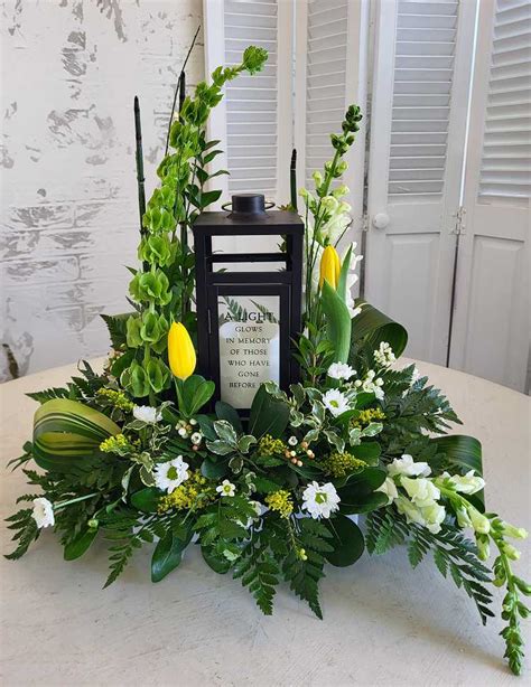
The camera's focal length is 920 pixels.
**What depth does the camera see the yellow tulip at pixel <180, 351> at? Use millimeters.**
1006 mm

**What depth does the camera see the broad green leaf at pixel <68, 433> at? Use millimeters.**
1081 mm

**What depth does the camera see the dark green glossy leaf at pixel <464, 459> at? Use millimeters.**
1096 mm

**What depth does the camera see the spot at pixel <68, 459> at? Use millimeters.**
1078 mm

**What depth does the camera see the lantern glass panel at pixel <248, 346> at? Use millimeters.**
1094 mm

